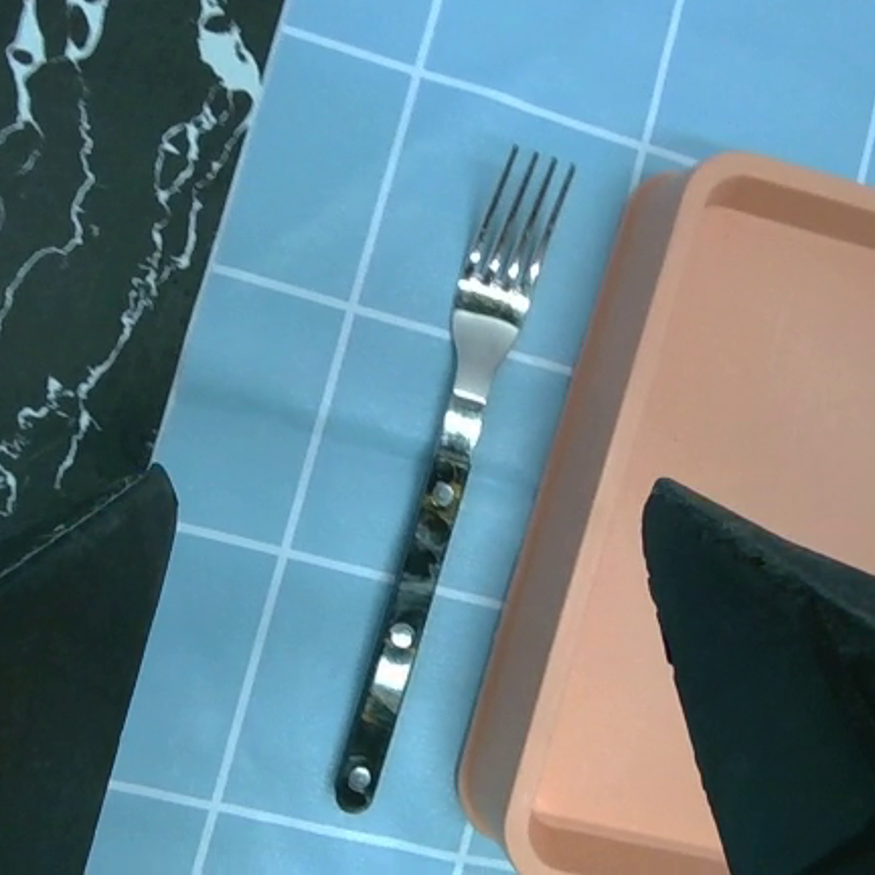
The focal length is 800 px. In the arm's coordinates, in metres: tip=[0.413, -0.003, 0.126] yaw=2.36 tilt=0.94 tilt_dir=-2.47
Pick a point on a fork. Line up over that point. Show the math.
Fork: pixel (511, 242)
Going straight down, the gripper lands at: (357, 474)
Offset right in the image ≈ 0.051 m
Offset up in the image ≈ 0.076 m
Image right, in the arm's axes = (cos(yaw), sin(yaw)) = (cos(2.36), sin(2.36)) = (-0.710, 0.704)
Image up, in the arm's axes = (-sin(yaw), cos(yaw)) = (-0.704, -0.710)
Move = offset right * image right + offset up * image up = 0.051 * (-0.710, 0.704) + 0.076 * (-0.704, -0.710) = (-0.090, -0.018) m
Goal = tip + move = (0.413, -0.003) + (-0.090, -0.018) = (0.323, -0.021) m
Length of the move = sqrt((-0.090)^2 + (-0.018)^2) = 0.092 m
Lined up before moving (within 0.02 m)? 0.092 >= 0.02, so no
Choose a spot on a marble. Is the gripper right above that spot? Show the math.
Marble: pixel (19, 86)
Going straight down, the gripper lands at: (357, 474)
Offset right in the image ≈ -0.106 m
Offset up in the image ≈ 0.121 m
Image right, in the arm's axes = (cos(yaw), sin(yaw)) = (cos(2.36), sin(2.36)) = (-0.710, 0.704)
Image up, in the arm's axes = (-sin(yaw), cos(yaw)) = (-0.704, -0.710)
Move = offset right * image right + offset up * image up = -0.106 * (-0.710, 0.704) + 0.121 * (-0.704, -0.710) = (-0.010, -0.161) m
Goal = tip + move = (0.413, -0.003) + (-0.010, -0.161) = (0.403, -0.164) m
Length of the move = sqrt((-0.010)^2 + (-0.161)^2) = 0.161 m
Lined up (within 0.02 m)? 0.161 >= 0.02, so no
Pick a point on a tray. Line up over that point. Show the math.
Tray: pixel (839, 357)
Going straight down, the gripper lands at: (357, 474)
Offset right in the image ≈ 0.161 m
Offset up in the image ≈ 0.038 m
Image right, in the arm's axes = (cos(yaw), sin(yaw)) = (cos(2.36), sin(2.36)) = (-0.710, 0.704)
Image up, in the arm's axes = (-sin(yaw), cos(yaw)) = (-0.704, -0.710)
Move = offset right * image right + offset up * image up = 0.161 * (-0.710, 0.704) + 0.038 * (-0.704, -0.710) = (-0.141, 0.086) m
Goal = tip + move = (0.413, -0.003) + (-0.141, 0.086) = (0.272, 0.083) m
Length of the move = sqrt((-0.141)^2 + 0.086^2) = 0.165 m
Lined up before moving (within 0.02 m)? 0.165 >= 0.02, so no
